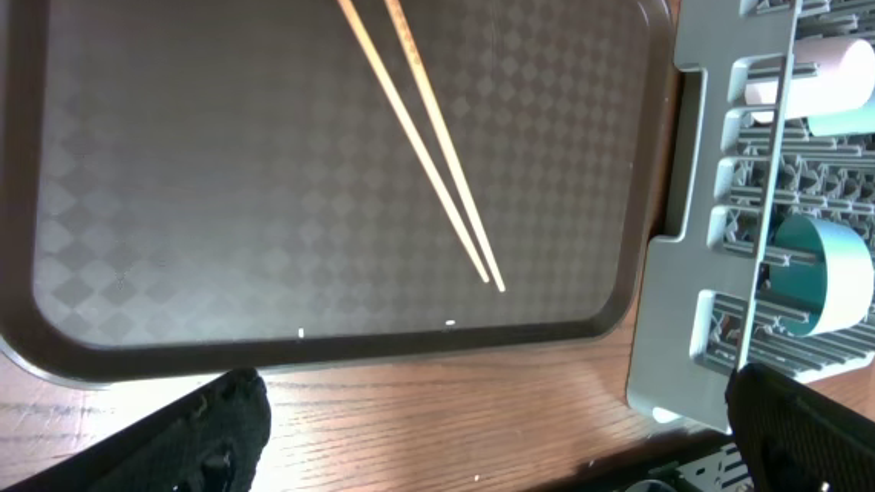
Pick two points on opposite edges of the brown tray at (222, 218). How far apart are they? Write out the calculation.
Real span ≈ 21.1 cm
Edge pixels: (336, 3), (336, 360)
Span in the image = 360 - 3 = 357 px
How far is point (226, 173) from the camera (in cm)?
26.3
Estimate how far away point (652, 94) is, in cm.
42.7
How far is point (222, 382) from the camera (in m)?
0.09
